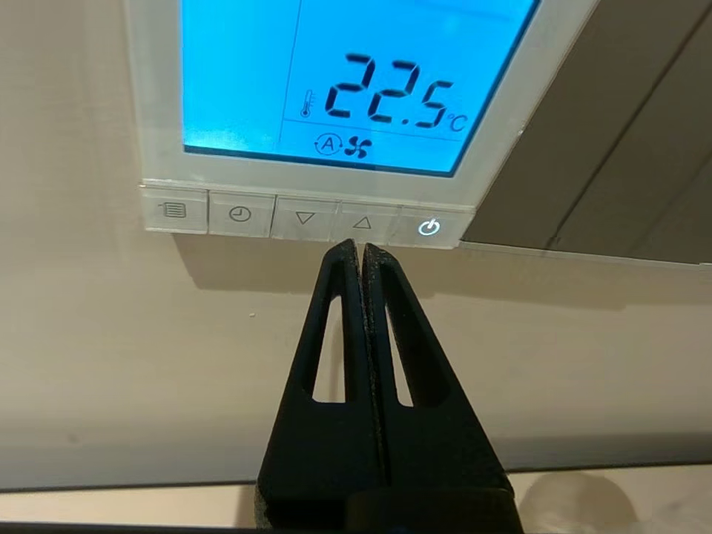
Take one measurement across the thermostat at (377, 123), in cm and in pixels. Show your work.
Physical span ~ 8.6 cm
Opposite edges: (137, 123), (524, 123)
Apparent span = 524 - 137 = 387 px
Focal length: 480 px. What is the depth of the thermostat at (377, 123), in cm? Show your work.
Distance = focal length * physical span / apparent span = 480 * 8.6 / 387 = 10.7 cm
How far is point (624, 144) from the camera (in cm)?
12.0
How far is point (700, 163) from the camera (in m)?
0.126
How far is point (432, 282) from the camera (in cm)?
17.8
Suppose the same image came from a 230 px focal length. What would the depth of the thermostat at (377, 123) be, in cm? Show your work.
Distance = focal length * physical span / apparent span = 230 * 8.6 / 387 = 5.1 cm
